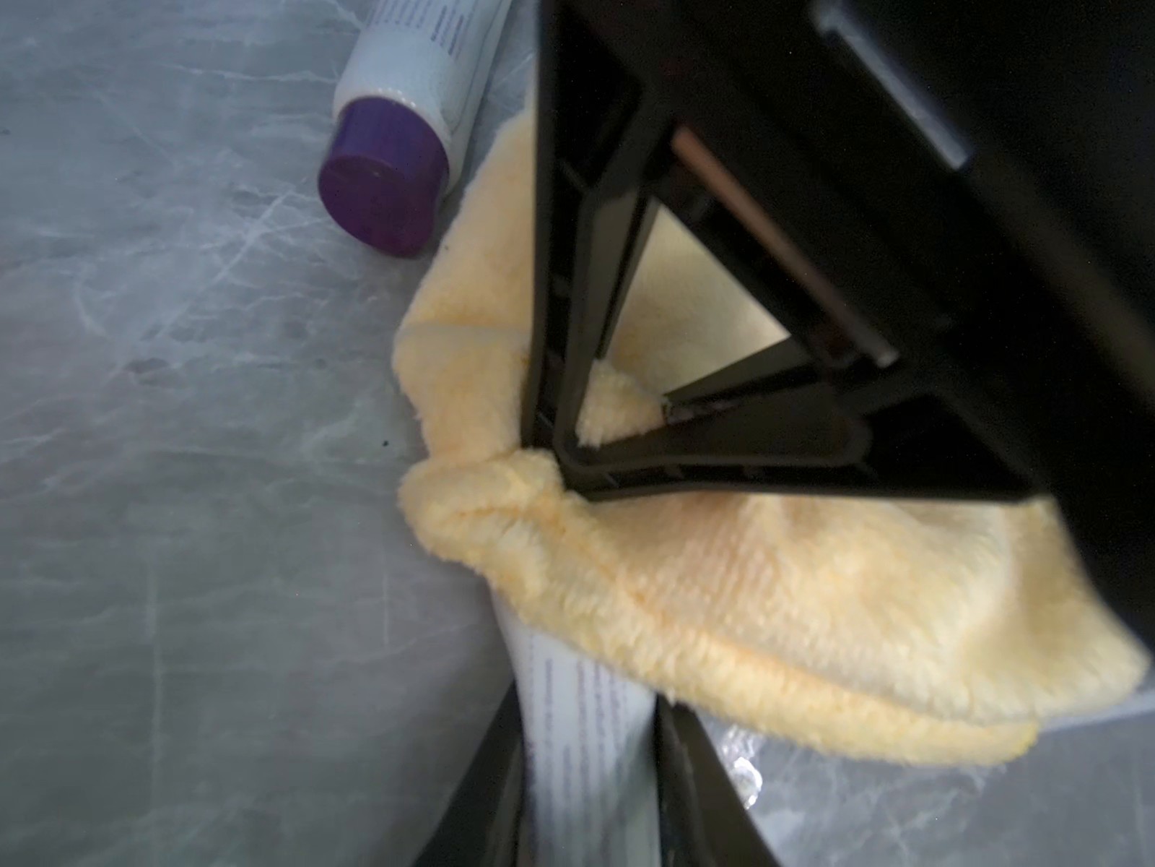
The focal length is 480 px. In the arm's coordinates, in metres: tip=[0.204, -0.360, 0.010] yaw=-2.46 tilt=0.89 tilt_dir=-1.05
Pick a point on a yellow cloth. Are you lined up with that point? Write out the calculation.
Yellow cloth: at (780, 600)
Spot straight below the gripper: (602, 701)
Offset right in the image ≈ 0.024 m
Offset up in the image ≈ 0.015 m
Image right, in the arm's axes = (cos(yaw), sin(yaw)) = (cos(-2.46), sin(-2.46)) = (-0.777, -0.630)
Image up, in the arm's axes = (-sin(yaw), cos(yaw)) = (0.630, -0.777)
Move = offset right × image right + offset up × image up = 0.024 × (-0.777, -0.630) + 0.015 × (0.630, -0.777) = (-0.009, -0.027) m
Target = tip + move = (0.204, -0.360) + (-0.009, -0.027) = (0.195, -0.387) m
Distance to move = √((-0.009)² + (-0.027)²) = 0.028 m
Lined up (within 0.02 m)? 0.028 ≥ 0.02, so no
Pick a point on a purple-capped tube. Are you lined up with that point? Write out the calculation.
Purple-capped tube: at (385, 174)
Spot straight below the gripper: (602, 701)
Offset right in the image ≈ -0.052 m
Offset up in the image ≈ 0.101 m
Image right, in the arm's axes = (cos(yaw), sin(yaw)) = (cos(-2.46), sin(-2.46)) = (-0.777, -0.630)
Image up, in the arm's axes = (-sin(yaw), cos(yaw)) = (0.630, -0.777)
Move = offset right × image right + offset up × image up = -0.052 × (-0.777, -0.630) + 0.101 × (0.630, -0.777) = (0.104, -0.046) m
Target = tip + move = (0.204, -0.360) + (0.104, -0.046) = (0.308, -0.406) m
Distance to move = √(0.104² + (-0.046)²) = 0.114 m
Lined up (within 0.02 m)? 0.114 ≥ 0.02, so no
